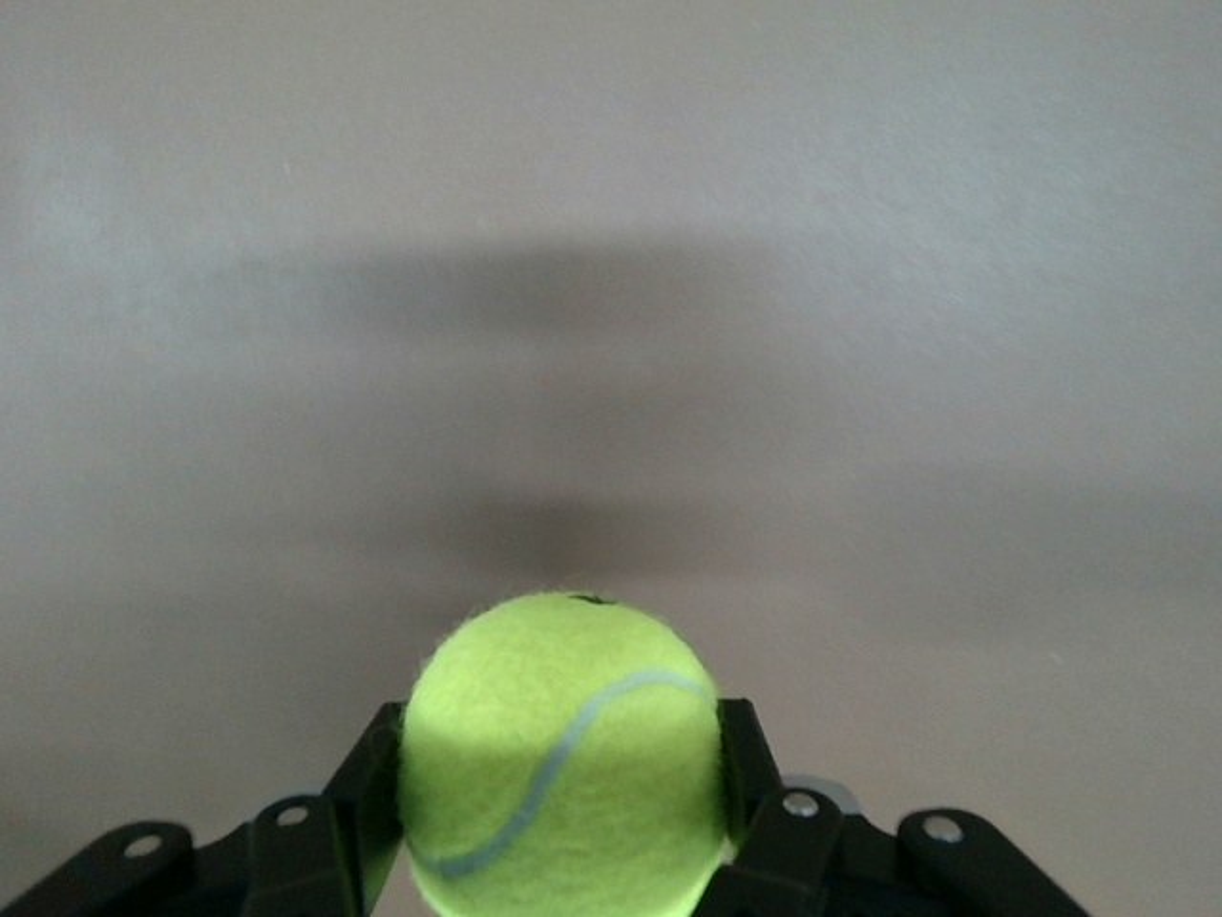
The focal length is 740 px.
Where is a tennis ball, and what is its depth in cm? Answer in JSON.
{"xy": [562, 759], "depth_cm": 11.9}
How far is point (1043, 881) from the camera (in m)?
0.093
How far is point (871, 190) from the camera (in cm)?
24.3
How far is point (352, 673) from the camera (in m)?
0.322
